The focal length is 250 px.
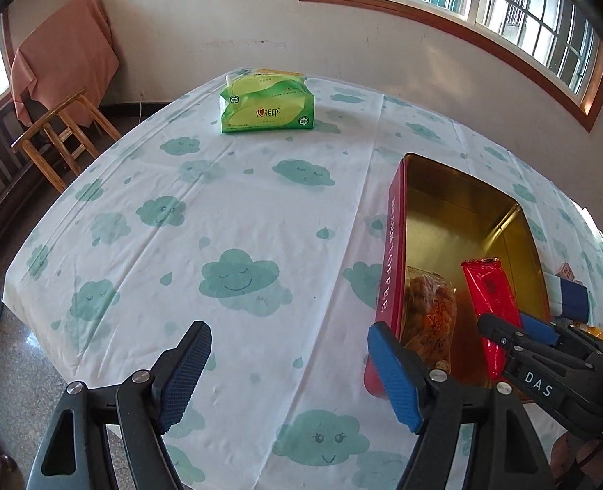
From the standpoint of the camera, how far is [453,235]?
24.9cm

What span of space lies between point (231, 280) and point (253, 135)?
223mm

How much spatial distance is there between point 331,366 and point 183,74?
5.806 ft

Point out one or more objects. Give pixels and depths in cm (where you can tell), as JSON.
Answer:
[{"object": "worktop", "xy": [251, 209], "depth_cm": 24.8}, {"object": "green tissue pack", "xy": [267, 103], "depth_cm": 30.6}, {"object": "wooden stool", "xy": [62, 136]}]

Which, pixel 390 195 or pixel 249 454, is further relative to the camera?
pixel 390 195

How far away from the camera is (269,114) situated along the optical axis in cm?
31.1

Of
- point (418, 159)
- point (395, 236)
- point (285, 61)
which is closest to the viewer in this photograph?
point (395, 236)

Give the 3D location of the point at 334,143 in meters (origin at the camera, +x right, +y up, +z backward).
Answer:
(0.046, 0.140, -0.328)

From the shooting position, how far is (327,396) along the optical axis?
0.508 feet

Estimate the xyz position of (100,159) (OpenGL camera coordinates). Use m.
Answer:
(-0.329, 0.149, -0.303)

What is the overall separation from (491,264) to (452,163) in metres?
0.226

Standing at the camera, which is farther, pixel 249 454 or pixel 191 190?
pixel 191 190

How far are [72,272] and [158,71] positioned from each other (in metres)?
1.778

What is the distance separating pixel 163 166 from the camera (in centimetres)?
28.5

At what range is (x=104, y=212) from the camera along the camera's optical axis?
23.9cm

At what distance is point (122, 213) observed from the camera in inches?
9.38

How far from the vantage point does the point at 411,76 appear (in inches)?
34.44

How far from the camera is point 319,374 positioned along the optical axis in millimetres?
164
